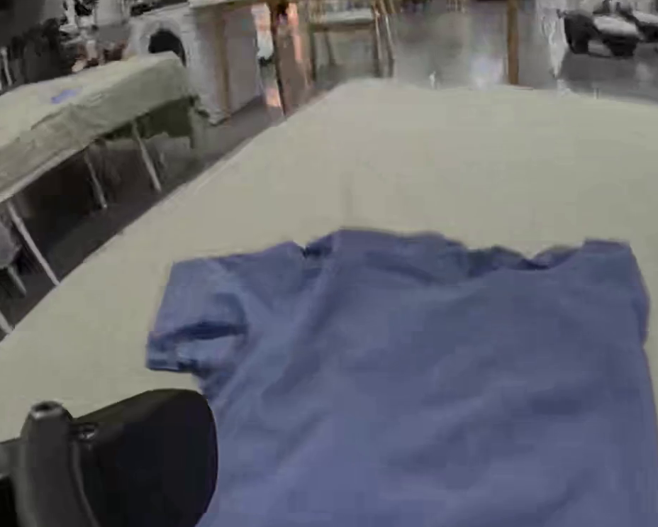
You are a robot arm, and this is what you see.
Operator: Is there a blue shirt in view?
Robot: Yep
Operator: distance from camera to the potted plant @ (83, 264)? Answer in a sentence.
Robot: I can't answer that: there isn't a potted plant in the photo.
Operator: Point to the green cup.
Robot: There isn't a green cup in this view.
